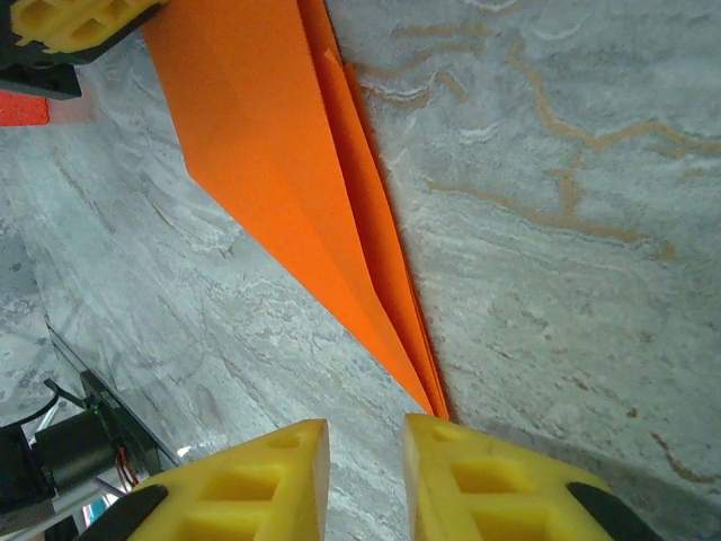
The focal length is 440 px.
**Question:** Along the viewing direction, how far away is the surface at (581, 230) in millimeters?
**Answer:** Somewhere near 77 millimeters.

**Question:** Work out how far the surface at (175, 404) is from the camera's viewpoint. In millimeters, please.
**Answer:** The camera is 288 millimeters from the surface at (175, 404).

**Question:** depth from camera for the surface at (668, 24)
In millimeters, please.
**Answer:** Looks like 61 millimeters.

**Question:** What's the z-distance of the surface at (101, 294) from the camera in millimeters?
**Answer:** About 346 millimeters from the camera.

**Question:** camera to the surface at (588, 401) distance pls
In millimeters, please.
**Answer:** The camera is 85 millimeters from the surface at (588, 401).

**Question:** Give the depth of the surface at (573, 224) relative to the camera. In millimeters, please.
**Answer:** It's roughly 77 millimeters from the lens.

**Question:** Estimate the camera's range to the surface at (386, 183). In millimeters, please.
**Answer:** The camera is 105 millimeters from the surface at (386, 183).

